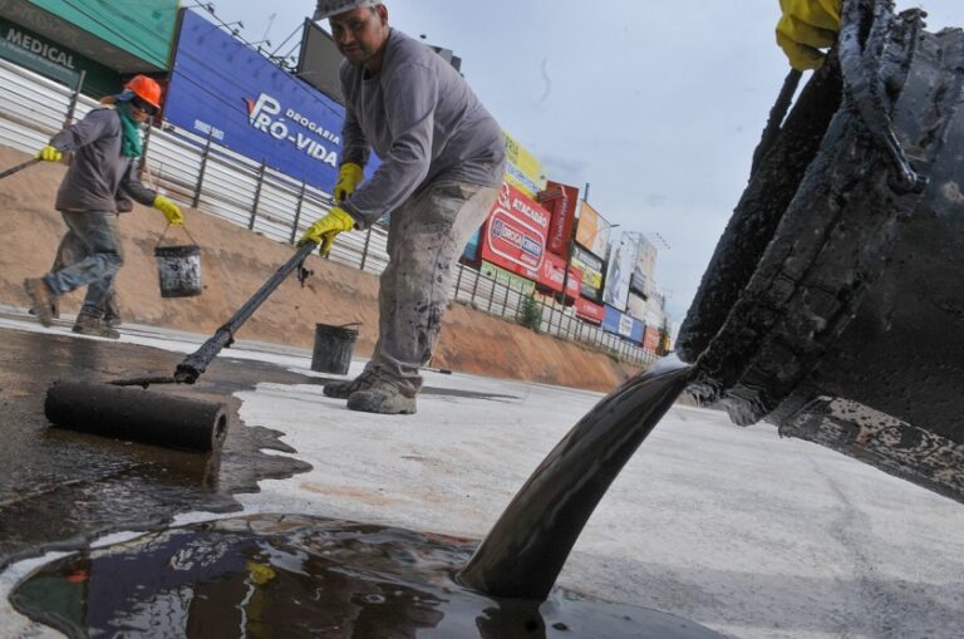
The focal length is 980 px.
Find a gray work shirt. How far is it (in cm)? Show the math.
Position in the image: (416, 129)
Endpoints: (390, 29), (436, 180)
Size in the image = √((436 − 390)² + (180 − 29)²) = 158 px
Actual size ≈ 60.1 cm
Distance from the camera = focal length × actual size / size in the image = 980 × 60.1 / 158 = 372.8 cm
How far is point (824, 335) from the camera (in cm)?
170.4
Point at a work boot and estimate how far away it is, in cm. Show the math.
Position in the image: (382, 399)
Endpoints: (348, 398), (414, 402)
Size in the image = √((414 − 348)² + (402 − 398)²) = 66 px
Actual size ≈ 24.0 cm
Distance from the camera = focal length × actual size / size in the image = 980 × 24.0 / 66 = 356.4 cm
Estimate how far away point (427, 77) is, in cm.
359.6
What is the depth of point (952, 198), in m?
1.694
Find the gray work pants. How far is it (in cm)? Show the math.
Position in the image: (423, 275)
Endpoints: (388, 381), (453, 182)
Size in the image = √((453 − 388)² + (381 − 182)²) = 209 px
Actual size ≈ 80.2 cm
Distance from the camera = focal length × actual size / size in the image = 980 × 80.2 / 209 = 376.1 cm
